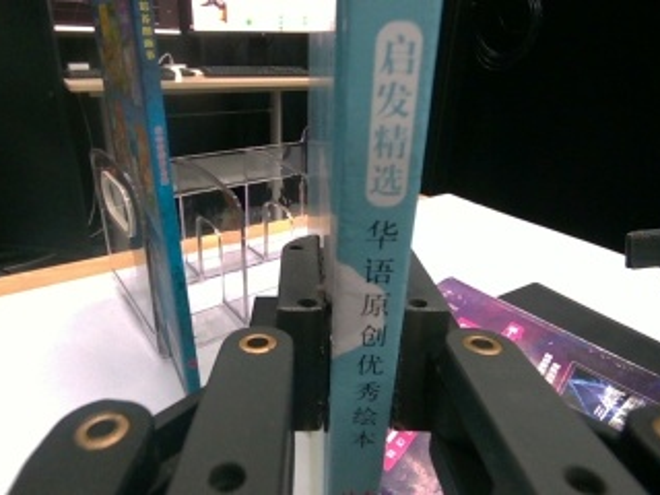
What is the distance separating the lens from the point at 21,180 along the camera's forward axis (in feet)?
4.694

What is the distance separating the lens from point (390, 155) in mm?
64

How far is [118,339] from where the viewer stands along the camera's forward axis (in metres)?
0.423

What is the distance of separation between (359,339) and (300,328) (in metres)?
0.013

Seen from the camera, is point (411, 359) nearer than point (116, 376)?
Yes

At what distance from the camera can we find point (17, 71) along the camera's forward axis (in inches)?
53.24

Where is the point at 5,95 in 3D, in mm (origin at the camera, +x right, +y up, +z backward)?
(-1051, 491, -1369)

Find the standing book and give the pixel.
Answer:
[139,176]

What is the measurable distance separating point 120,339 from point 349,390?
410 millimetres

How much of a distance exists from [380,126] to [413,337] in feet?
0.126

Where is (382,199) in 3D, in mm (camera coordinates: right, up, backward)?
(8, 7, -66)

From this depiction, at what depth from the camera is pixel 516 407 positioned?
2.47 inches

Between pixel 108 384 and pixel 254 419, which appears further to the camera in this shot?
pixel 108 384

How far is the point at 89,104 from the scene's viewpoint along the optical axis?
1516 mm

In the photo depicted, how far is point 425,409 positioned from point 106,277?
0.538m

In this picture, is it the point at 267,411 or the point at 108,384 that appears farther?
the point at 108,384

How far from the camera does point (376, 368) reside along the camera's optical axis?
7.6 centimetres

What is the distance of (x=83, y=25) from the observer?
1402mm
